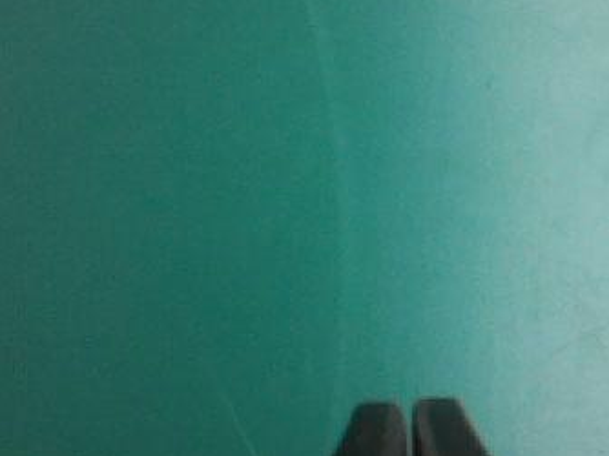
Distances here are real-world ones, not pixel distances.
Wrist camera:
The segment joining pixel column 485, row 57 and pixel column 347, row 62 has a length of 7 centimetres.
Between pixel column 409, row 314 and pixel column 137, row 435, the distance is 13 centimetres.
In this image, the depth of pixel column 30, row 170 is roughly 47 centimetres.
